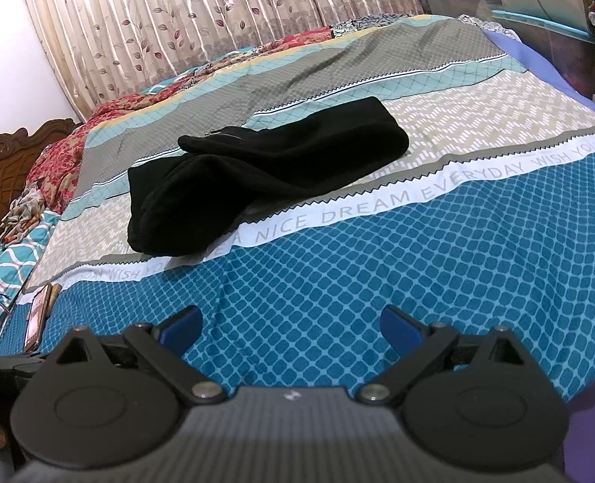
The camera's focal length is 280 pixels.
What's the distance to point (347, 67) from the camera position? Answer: roughly 0.540 meters
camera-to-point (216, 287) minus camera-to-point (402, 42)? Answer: roughly -0.266 meters
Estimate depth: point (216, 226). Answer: roughly 0.292 meters
